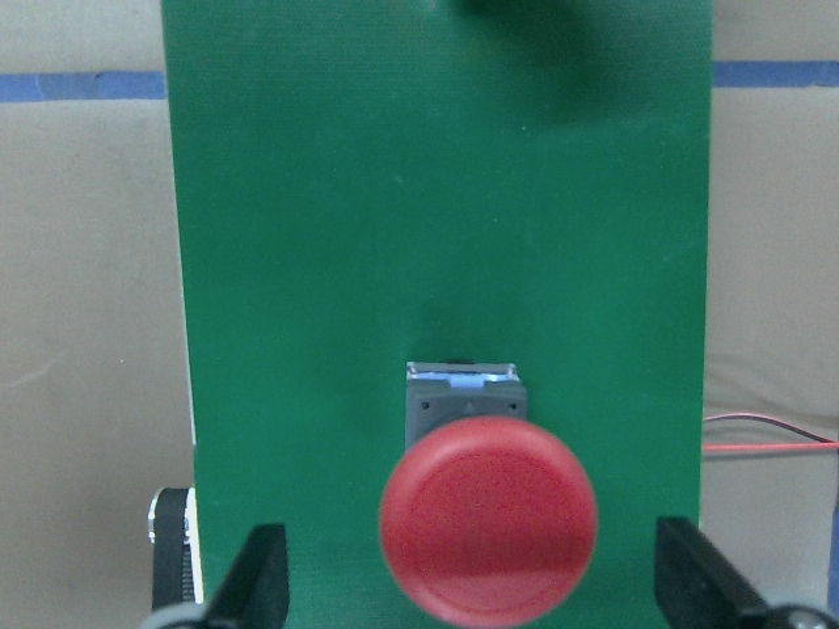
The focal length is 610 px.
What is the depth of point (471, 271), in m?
0.17
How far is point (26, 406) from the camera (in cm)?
24.5
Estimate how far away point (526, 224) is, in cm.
17.0
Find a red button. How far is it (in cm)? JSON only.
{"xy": [488, 523], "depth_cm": 13.8}
